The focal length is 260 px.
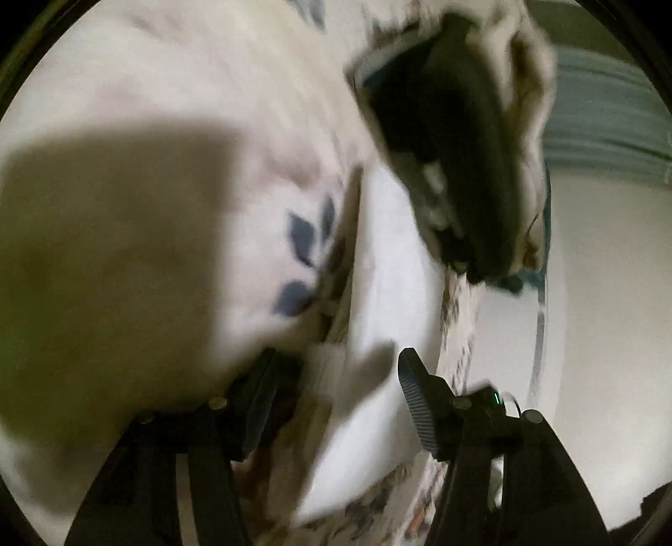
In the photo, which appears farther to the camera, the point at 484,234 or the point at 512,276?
the point at 512,276

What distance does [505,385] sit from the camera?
0.877 m

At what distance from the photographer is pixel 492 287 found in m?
1.052

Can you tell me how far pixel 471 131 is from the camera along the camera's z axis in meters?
0.135

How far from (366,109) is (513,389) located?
1.171 meters

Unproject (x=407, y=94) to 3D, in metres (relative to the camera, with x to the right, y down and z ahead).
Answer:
(0.045, -0.126, 0.132)

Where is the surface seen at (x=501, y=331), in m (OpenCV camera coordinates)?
(0.721, 0.214, 0.972)

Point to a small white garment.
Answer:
(391, 269)

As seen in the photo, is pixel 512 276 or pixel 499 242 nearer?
pixel 499 242

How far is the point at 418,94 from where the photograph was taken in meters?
0.129

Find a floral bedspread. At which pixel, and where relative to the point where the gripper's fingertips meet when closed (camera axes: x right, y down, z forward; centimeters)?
(177, 93), offset (-5.5, -10.0, -7.5)

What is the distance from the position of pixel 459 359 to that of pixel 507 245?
1.702 feet

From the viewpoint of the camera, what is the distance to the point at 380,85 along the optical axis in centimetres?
13.4

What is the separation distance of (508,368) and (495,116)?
3.654 ft

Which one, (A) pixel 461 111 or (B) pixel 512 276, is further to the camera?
(B) pixel 512 276

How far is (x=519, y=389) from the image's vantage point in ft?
2.757

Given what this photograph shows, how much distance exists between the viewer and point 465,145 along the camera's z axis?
0.478ft

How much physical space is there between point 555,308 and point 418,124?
4.073 feet

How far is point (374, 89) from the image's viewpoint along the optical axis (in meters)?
0.137
